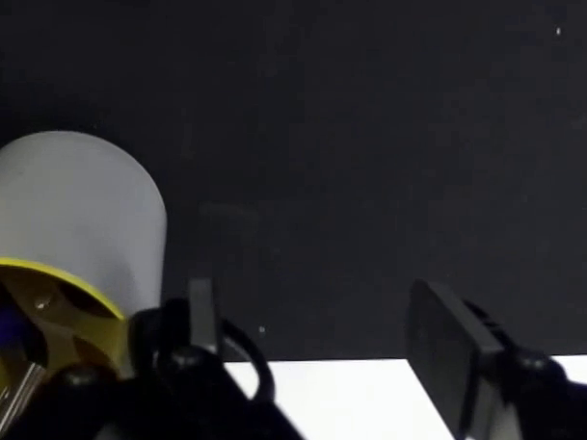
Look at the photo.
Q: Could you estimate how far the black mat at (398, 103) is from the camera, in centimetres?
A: 26.3 centimetres
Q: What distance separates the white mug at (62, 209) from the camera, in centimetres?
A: 20.0 centimetres
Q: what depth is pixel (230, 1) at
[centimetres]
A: 23.7 centimetres
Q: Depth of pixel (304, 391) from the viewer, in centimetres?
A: 32.3 centimetres
